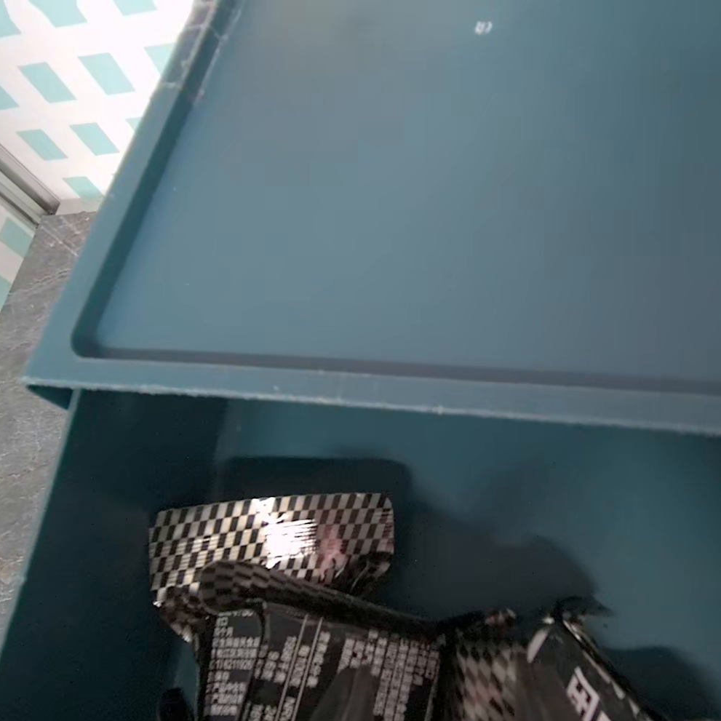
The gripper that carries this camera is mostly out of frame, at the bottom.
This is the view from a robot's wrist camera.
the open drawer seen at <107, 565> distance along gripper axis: 32 millimeters.
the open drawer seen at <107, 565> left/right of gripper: Left.
